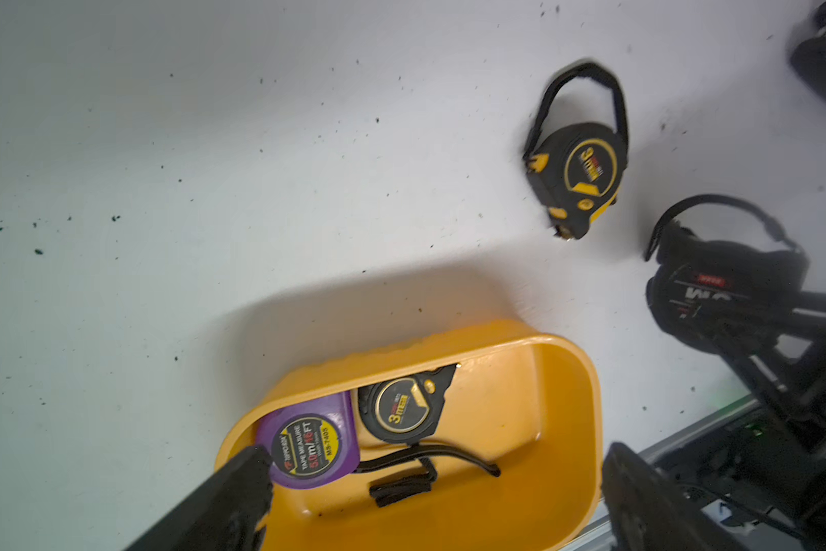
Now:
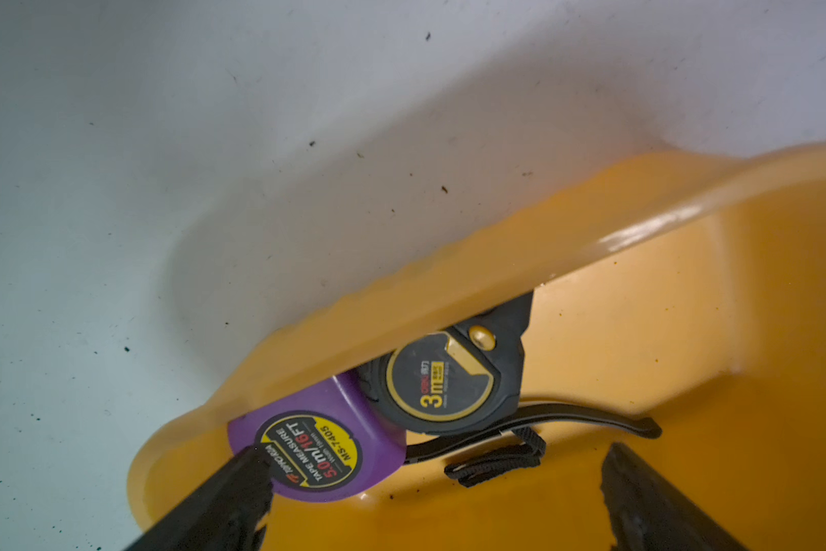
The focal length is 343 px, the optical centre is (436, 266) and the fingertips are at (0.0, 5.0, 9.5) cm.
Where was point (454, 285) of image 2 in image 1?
[429, 356]
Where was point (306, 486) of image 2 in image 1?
[293, 473]
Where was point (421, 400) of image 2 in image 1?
[389, 417]
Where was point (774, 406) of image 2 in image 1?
[551, 457]
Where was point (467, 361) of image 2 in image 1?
[419, 397]
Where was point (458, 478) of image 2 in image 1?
[376, 497]
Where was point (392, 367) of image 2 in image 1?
[381, 394]
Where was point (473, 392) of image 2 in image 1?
[417, 417]
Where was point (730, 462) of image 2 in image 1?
[531, 489]
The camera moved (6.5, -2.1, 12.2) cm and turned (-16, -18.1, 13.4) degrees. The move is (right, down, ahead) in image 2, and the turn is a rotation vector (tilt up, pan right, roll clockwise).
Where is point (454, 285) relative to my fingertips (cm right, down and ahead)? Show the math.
Match in image 1: (429, 356)
Lens distortion: small
With the camera's turn undone = (429, 356) rotated by (16, 18.1, -13.4) degrees = (549, 246)
Shift in x = 549 - 454 = 95 px
Pixels from centre = 549 - 436 = 113 px
Depth = (focal length × move right - pixels from centre × move ahead) / shift = (343 × 6.5 - 113 × 12.2) / 95 = (2229.5 - 1378.6) / 95 = 850.9 / 95 = 9.0 cm
Right of the camera = (x - centre x) × depth / focal length = (454 - 436) × 9.0 / 343 = 0.5 cm
Down from the camera = (y - centre y) × depth / focal length = (285 - 266) × 9.0 / 343 = 0.5 cm
Offset = (right, down, depth) - fingertips = (0.5, 0.5, 9.0) - (0.0, 5.0, 9.5) = (0.5, -4.5, -0.5) cm
Between the fingers? no
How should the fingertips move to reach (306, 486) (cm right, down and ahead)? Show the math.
Match in image 1: (293, 473)
Lens distortion: small
With the camera's turn undone = (293, 473) rotated by (16, 18.1, -13.4) degrees = (450, 362)
Shift in x = 450 - 306 = 144 px
Pixels from centre = 450 - 436 = 14 px
Depth = (focal length × move right - pixels from centre × move ahead) / shift = (343 × 6.5 - 14 × 12.2) / 144 = (2229.5 - 170.8) / 144 = 2058.7 / 144 = 14.3 cm
Right of the camera ≈ -5.4 cm
Down from the camera ≈ 8.6 cm
Offset = (right, down, depth) - fingertips = (-5.4, 8.6, 14.3) - (0.0, 5.0, 9.5) = (-5.4, 3.6, 4.8) cm
Between the fingers? no
